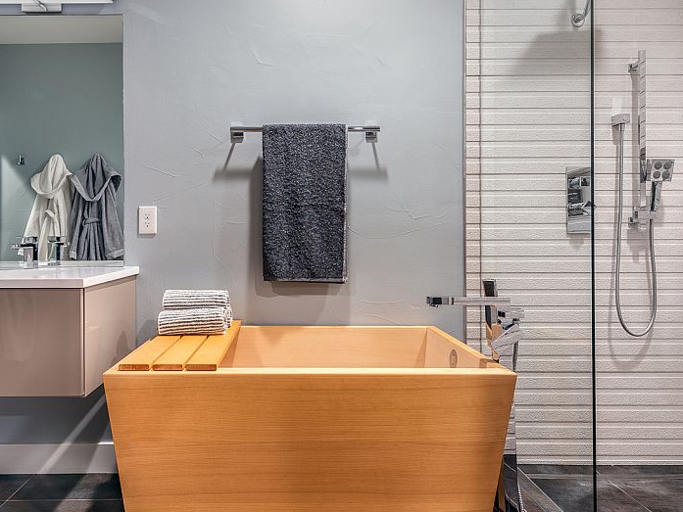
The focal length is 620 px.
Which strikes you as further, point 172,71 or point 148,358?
point 172,71

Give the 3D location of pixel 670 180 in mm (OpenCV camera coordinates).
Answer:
(1187, -278, 2390)

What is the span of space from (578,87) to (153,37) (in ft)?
5.18

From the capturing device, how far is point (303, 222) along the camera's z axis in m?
2.30

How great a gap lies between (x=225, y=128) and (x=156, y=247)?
1.75 feet

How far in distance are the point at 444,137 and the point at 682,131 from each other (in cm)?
85

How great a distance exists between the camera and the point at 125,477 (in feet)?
5.05

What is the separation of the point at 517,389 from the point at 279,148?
1.17 m

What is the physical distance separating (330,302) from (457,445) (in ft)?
3.01

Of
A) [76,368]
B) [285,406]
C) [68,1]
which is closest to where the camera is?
[285,406]

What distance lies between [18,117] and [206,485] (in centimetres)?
160

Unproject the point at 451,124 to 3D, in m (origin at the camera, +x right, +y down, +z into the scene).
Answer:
(0.42, -0.51, 2.44)

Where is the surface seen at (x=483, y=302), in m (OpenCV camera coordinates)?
(0.41, 0.13, 1.86)

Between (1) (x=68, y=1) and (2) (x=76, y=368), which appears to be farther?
(1) (x=68, y=1)

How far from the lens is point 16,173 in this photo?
2282 millimetres

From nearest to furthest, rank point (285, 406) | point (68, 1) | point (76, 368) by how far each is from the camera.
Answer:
point (285, 406), point (76, 368), point (68, 1)

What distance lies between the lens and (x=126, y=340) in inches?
89.8

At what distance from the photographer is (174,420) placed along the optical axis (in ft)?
5.02

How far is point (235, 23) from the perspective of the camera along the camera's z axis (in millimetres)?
2347

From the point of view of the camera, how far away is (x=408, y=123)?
7.96ft

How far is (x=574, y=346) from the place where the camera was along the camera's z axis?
63.4 inches

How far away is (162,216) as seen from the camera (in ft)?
7.72

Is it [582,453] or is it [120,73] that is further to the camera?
[120,73]
